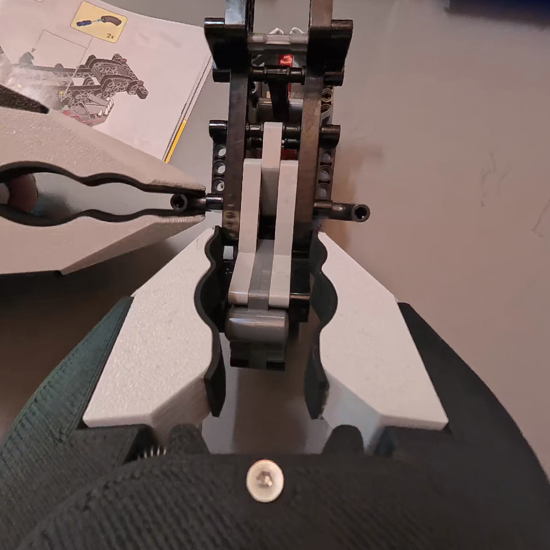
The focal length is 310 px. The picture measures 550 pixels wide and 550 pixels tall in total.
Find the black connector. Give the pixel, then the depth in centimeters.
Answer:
(183, 201), 14.5 centimeters

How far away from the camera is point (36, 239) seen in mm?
121

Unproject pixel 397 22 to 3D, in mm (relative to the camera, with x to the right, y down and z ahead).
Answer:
(92, -191, 232)

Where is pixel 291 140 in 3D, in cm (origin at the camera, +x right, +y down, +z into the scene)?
(0.8, -6.1, 13.9)

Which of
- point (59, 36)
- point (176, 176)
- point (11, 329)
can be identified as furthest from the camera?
point (59, 36)

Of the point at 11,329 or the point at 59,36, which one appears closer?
the point at 11,329

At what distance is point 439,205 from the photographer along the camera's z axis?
0.675ft

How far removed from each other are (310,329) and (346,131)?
139mm

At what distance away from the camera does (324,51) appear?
0.406 feet

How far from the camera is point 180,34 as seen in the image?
0.235 m

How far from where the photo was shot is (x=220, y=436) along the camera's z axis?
18.4 cm

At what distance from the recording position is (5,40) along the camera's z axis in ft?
0.718

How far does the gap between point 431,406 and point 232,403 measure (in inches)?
5.58

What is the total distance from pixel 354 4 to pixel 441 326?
247mm

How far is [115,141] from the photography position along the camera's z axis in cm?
12.6

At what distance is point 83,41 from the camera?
23.2 centimetres

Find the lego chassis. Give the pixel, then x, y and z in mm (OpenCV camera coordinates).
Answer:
(275,114), at (1, -80, 152)

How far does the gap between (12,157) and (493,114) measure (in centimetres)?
27.7

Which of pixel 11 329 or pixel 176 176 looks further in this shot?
pixel 11 329
